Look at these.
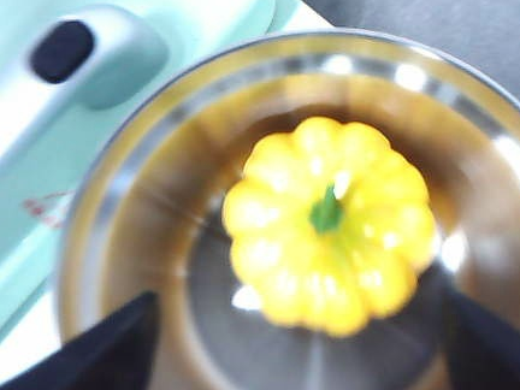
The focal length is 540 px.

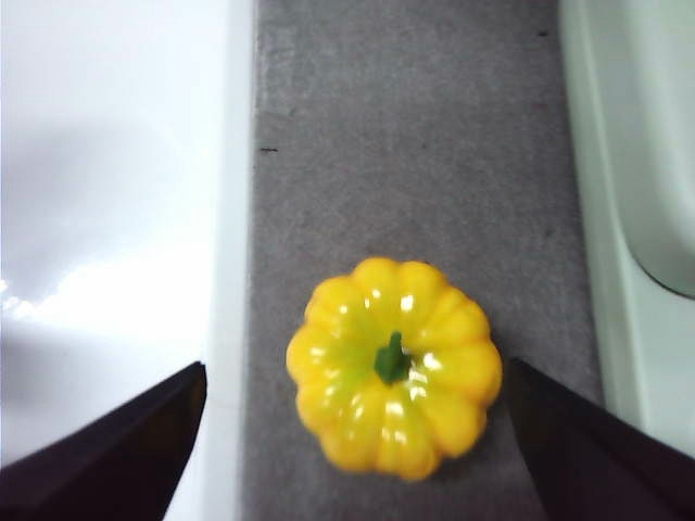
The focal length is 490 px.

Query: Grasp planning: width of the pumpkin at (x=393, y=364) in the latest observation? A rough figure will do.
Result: 3 inches or so.
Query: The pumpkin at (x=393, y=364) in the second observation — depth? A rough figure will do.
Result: 7 inches from the camera.
